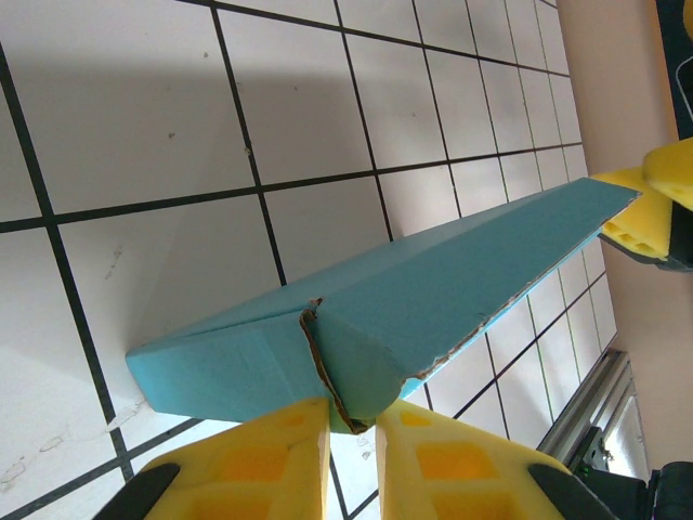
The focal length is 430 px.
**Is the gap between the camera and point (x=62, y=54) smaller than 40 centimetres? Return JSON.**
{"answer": true}

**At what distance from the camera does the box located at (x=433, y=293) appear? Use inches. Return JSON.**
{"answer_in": 4.0}

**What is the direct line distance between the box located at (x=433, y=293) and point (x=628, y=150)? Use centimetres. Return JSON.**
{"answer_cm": 69.8}

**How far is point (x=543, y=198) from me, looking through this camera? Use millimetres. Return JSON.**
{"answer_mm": 183}

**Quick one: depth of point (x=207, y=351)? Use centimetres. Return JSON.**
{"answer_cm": 12.8}

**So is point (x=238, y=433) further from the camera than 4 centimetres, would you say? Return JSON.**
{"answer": true}

